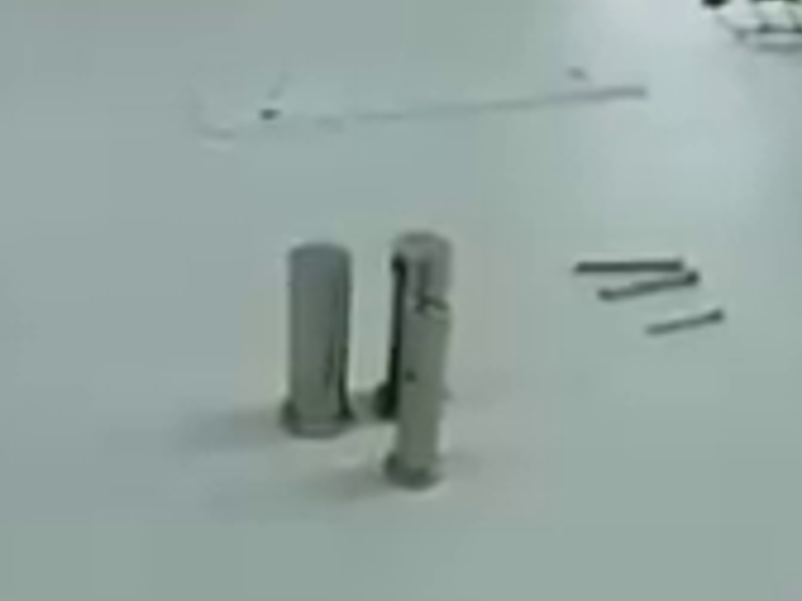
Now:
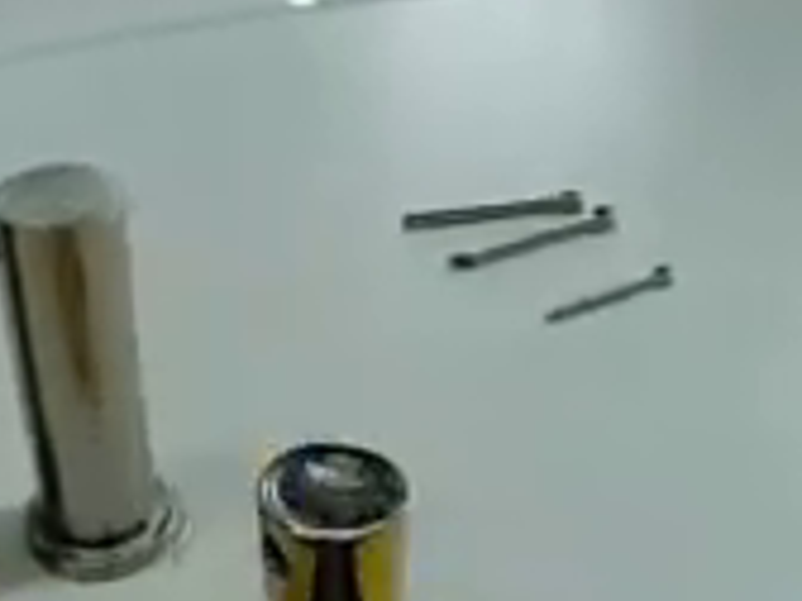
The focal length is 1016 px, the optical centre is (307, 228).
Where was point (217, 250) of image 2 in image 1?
[466, 273]
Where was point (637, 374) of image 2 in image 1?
[689, 366]
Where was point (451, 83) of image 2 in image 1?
[618, 175]
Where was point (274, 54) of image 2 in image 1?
[503, 142]
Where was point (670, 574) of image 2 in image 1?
[680, 460]
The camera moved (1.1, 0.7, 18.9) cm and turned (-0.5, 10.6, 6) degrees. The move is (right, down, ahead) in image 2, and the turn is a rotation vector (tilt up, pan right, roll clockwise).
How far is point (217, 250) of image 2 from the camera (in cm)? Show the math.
In image 1: (466, 273)
Lens distortion: small
With the camera's turn undone = (466, 273) rotated by (0.5, -10.6, -6) degrees = (280, 257)
Disparity in x = 280 - 217 = 63 px
Pixels from centre = 280 - 307 = -27 px
Depth = (focal length · move right - pixels from centre · move ahead) / disparity = (1016 · 1.1 - (-27) · 18.9) / 63 = (1117.6 - (-510.3)) / 63 = 1627.9 / 63 = 25.8 cm
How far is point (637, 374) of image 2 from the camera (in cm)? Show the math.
In image 1: (689, 366)
Lens distortion: too large to triangulate
Estimated depth ≈ 21.1 cm
